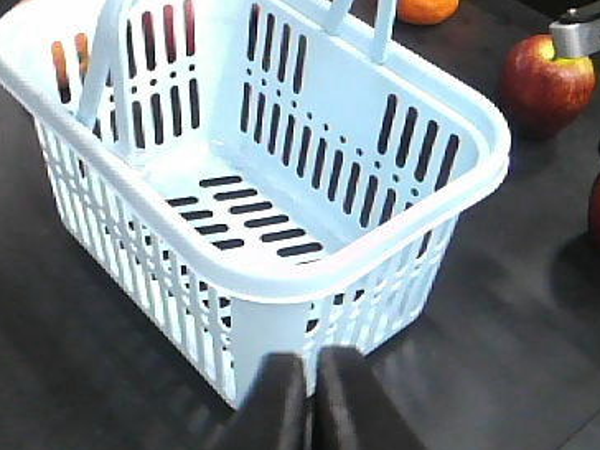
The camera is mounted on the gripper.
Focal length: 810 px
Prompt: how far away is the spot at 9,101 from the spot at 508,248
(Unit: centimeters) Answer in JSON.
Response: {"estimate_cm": 41}

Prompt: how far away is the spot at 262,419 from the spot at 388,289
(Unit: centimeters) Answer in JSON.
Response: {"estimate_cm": 35}

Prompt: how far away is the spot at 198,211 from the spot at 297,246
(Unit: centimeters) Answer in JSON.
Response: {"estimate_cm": 8}

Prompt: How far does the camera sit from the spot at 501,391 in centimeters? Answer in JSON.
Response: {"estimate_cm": 49}

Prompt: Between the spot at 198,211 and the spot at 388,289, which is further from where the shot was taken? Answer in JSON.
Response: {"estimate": "spot at 198,211"}

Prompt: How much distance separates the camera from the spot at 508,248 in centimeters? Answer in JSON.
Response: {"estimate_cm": 58}

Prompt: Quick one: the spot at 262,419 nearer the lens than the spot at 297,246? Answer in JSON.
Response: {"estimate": true}

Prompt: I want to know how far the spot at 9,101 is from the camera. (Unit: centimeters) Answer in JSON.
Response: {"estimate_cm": 66}

